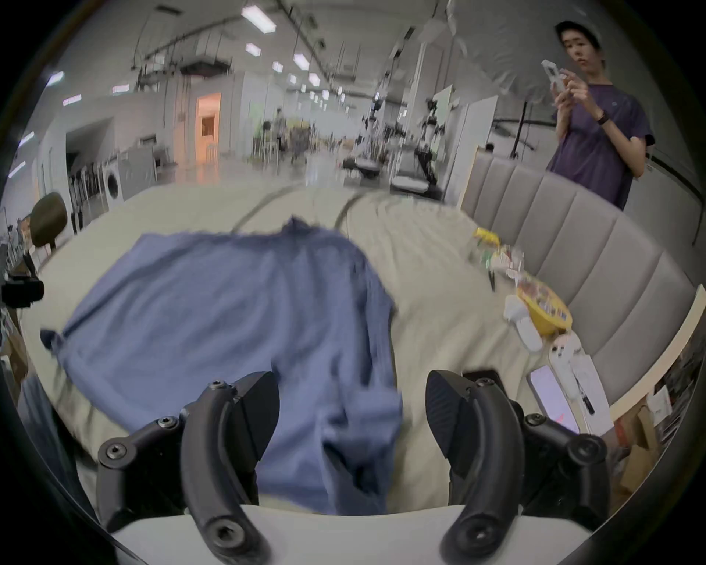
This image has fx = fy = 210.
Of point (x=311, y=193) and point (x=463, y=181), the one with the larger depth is point (x=463, y=181).
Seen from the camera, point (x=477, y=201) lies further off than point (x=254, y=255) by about 44 centimeters.
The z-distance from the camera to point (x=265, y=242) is 42 centimeters.
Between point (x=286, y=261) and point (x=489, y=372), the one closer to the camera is point (x=489, y=372).
